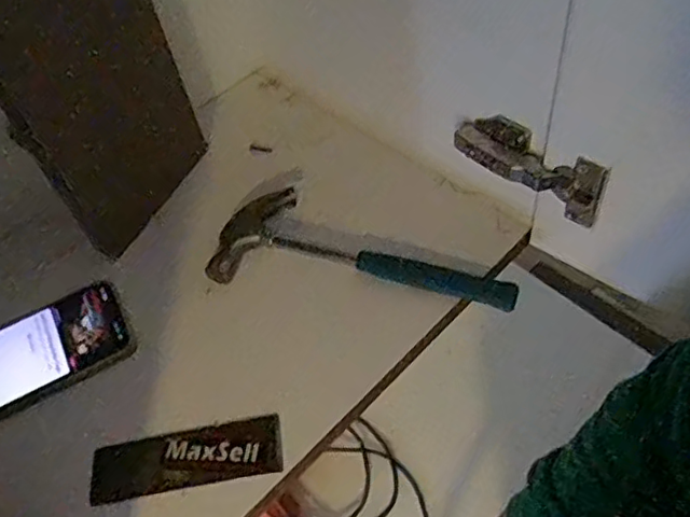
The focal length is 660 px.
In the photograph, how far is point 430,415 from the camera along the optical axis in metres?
1.00

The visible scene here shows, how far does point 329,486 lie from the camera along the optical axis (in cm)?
99.1

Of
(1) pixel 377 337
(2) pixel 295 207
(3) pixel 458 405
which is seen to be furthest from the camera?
(3) pixel 458 405

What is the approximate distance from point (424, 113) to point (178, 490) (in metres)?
0.36

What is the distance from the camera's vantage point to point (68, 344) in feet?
1.70

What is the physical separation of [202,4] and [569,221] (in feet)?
1.53

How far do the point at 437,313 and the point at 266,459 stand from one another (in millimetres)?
164

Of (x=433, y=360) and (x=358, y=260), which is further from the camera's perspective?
(x=433, y=360)

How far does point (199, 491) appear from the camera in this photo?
0.44 m

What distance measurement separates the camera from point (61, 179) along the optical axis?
0.54 metres

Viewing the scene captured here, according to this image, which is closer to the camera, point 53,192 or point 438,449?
point 53,192

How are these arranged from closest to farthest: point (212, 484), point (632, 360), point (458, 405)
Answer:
1. point (212, 484)
2. point (632, 360)
3. point (458, 405)

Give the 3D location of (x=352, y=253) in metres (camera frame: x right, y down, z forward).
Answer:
(0.006, -0.004, 0.540)

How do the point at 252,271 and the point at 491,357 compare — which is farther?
the point at 491,357

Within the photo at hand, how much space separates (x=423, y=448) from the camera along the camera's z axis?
3.296 feet

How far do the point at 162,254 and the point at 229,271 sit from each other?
2.47 inches

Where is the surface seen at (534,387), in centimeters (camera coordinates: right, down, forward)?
(27.5, 18.7, 95.4)

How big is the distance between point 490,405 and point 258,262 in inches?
21.97

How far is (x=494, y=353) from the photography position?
3.168ft

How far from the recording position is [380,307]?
1.717ft

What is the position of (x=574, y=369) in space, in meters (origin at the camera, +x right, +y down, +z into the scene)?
(0.322, 0.157, 0.925)

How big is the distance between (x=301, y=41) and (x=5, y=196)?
0.31 metres

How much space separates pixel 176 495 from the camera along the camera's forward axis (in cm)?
44.1
